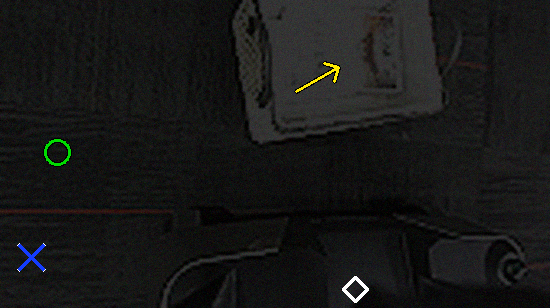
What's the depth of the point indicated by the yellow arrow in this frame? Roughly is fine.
approximately 619 mm

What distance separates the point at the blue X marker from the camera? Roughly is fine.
approximately 535 mm

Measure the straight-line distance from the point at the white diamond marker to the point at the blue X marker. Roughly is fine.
approximately 584 mm

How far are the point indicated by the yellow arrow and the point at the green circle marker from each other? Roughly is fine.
approximately 576 mm

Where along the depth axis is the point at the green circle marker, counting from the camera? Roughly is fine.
approximately 544 mm

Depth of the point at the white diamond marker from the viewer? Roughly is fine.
approximately 487 mm

